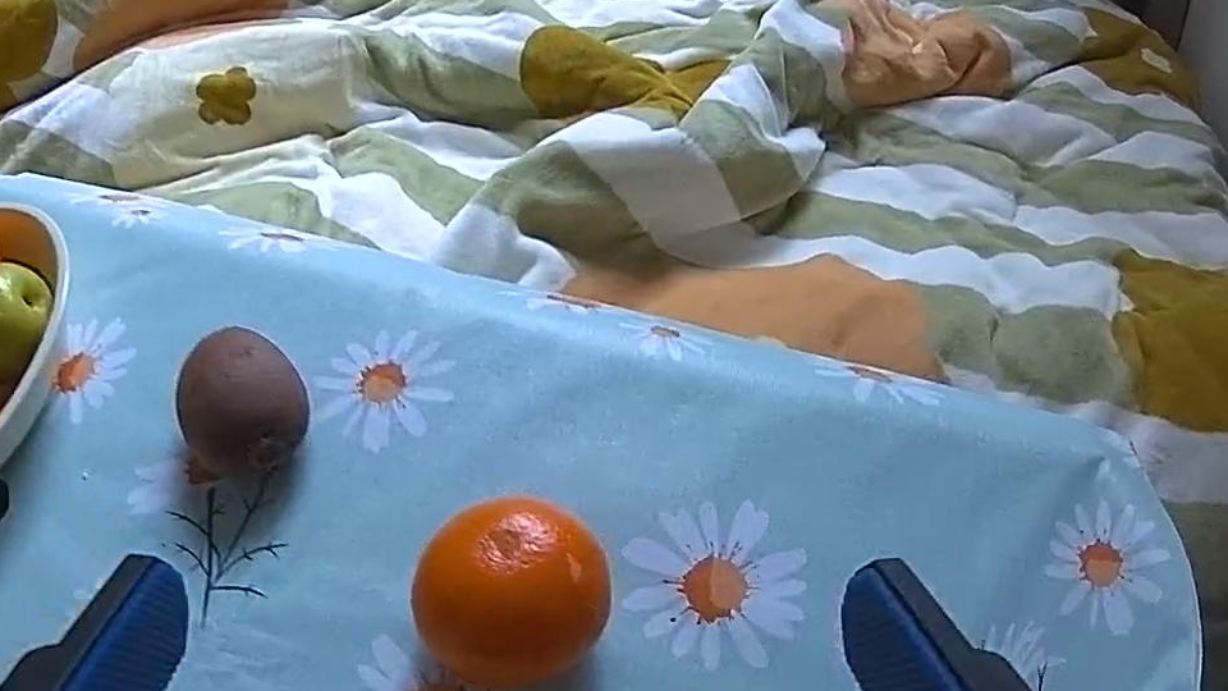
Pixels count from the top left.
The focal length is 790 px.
If x were measured leftward from the right edge, which of the kiwi and the image centre would have the higher x, the object or the centre?
The object.
If y coordinates were measured upward from the bottom edge of the photo, which of the orange @ (508,584) or the kiwi would have the smaller y?
The orange.
For a grab at the centre of this view, which way should the robot correct to get the kiwi, right or left?
Left.
In a top-to-bottom list of what's in the photo, would the orange @ (508,584) be placed ahead of the kiwi?
No.
